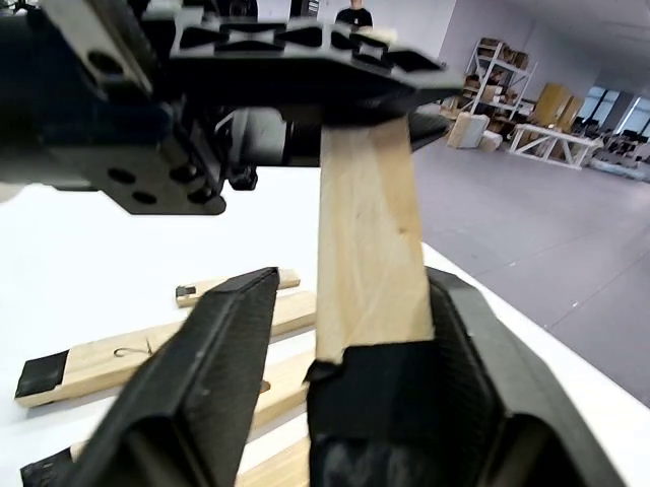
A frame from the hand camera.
The point at (370, 373) or the point at (295, 156): which one is nearer the camera? Reply in plain English.
Comparing how far the point at (370, 373) and the point at (295, 156) are from the camera, the nearer is the point at (370, 373).
The point at (117, 70) or the point at (272, 272): which one is nearer the camera? Reply in plain English.
Comparing how far the point at (117, 70) and the point at (272, 272) are from the camera, the nearer is the point at (117, 70).
The point at (433, 117) or the point at (379, 417): which one is nearer the camera? Reply in plain English.
Comparing how far the point at (433, 117) and the point at (379, 417) are from the camera, the nearer is the point at (379, 417).
How far away from the viewer does the point at (312, 391) sit? Reply in plain English.
Measured from the camera, the point at (312, 391) is 8 centimeters away.
